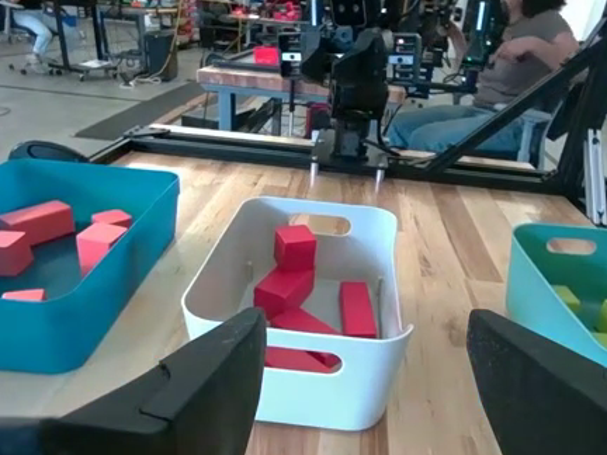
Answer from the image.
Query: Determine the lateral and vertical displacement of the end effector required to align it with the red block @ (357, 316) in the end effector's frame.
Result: The gripper should go 0.008 m to the right and 0.121 m down.
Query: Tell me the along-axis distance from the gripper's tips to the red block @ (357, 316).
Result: 0.237 m along the approach axis.
